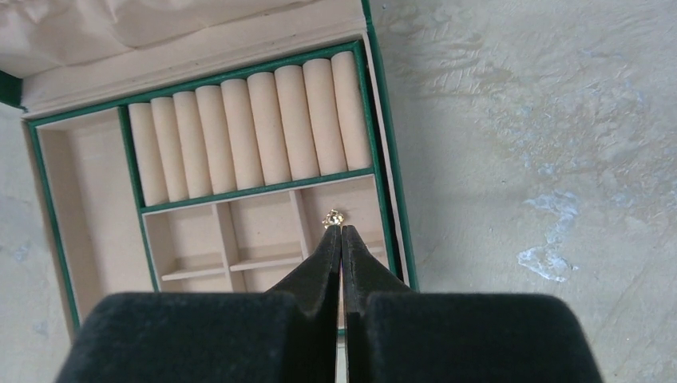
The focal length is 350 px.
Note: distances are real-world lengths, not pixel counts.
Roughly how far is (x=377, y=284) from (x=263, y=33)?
0.16 m

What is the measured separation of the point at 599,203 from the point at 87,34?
12.23 inches

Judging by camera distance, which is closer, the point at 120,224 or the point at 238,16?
the point at 238,16

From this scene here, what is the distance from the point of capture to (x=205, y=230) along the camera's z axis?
217mm

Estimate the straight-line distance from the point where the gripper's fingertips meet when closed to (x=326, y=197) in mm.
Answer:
53

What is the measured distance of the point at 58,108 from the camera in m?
0.21

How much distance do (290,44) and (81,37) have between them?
110 mm

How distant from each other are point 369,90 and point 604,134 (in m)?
0.15

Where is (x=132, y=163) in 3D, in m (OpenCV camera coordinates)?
(-0.128, -0.020, 0.207)

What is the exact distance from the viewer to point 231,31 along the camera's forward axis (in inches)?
7.36

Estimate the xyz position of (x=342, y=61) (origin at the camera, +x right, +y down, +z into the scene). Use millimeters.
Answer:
(-2, -71, 181)

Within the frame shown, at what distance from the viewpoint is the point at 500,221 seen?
228 millimetres

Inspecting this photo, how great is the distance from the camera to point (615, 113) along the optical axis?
21.0 cm

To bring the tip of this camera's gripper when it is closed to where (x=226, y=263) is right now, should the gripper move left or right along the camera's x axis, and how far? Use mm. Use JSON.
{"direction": "left", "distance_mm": 68}

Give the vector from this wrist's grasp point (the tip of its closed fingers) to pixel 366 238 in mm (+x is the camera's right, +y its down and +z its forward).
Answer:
(14, 9, 49)

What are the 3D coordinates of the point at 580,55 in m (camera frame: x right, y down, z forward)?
(0.145, -0.087, 0.210)

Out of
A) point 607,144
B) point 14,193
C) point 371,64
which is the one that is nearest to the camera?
point 371,64

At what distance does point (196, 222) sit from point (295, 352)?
19.7cm

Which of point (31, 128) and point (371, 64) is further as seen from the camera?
point (31, 128)

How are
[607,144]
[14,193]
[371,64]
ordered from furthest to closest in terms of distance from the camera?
[14,193] → [607,144] → [371,64]

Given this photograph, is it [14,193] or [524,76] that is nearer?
[524,76]

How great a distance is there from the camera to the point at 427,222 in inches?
9.30

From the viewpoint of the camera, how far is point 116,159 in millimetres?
225

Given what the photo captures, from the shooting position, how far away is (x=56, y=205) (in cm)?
22.1

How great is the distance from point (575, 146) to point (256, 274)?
0.705 ft

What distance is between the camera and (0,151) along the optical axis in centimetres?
29.6

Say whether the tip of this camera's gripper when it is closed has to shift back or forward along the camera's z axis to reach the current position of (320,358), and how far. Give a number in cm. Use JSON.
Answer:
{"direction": "back", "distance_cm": 9.3}
